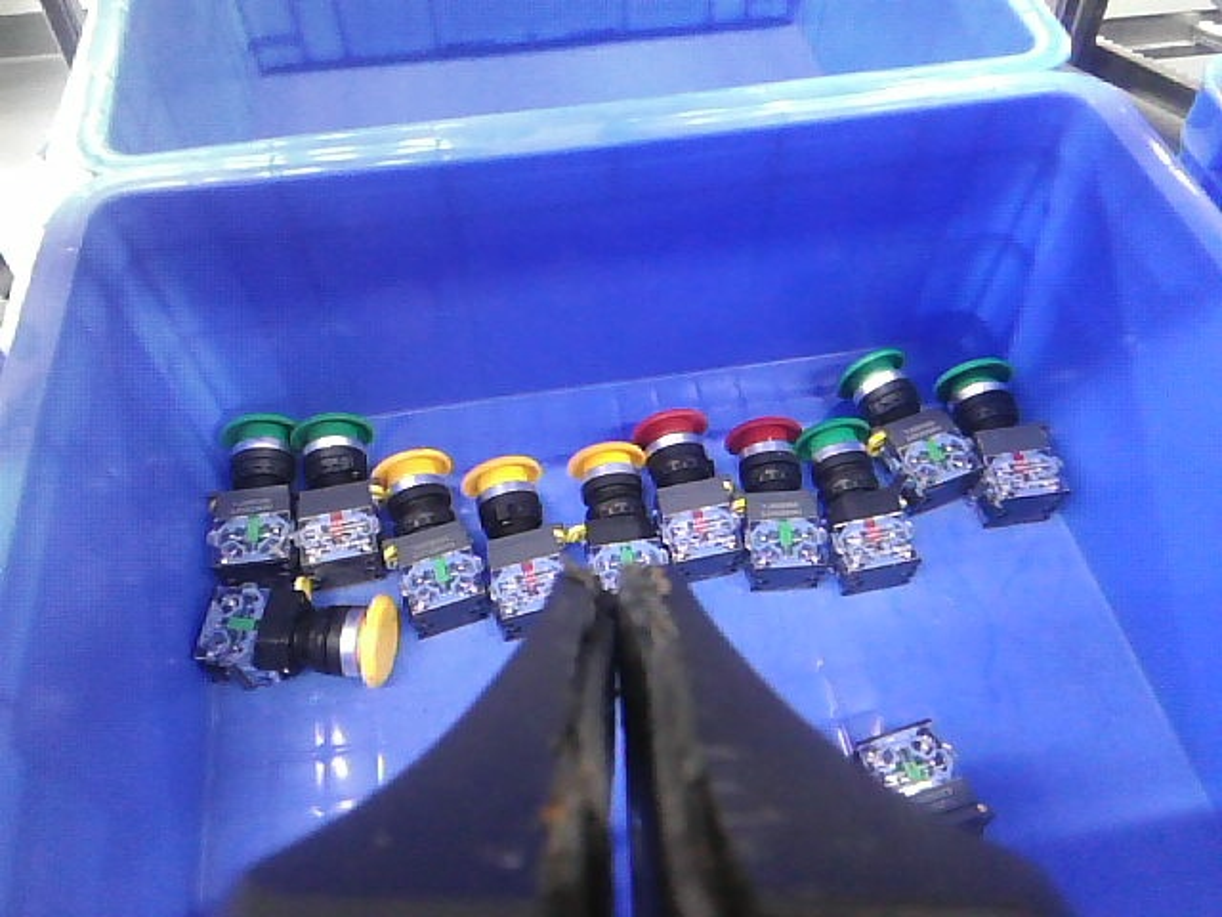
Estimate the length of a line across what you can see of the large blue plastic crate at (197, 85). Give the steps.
True span ~ 33.5 cm
Edge pixels: (86, 85), (879, 85)
Span in pixels = 879 - 86 = 793 px
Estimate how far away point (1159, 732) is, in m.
0.39
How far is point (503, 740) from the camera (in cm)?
7.4
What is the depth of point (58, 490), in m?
0.30
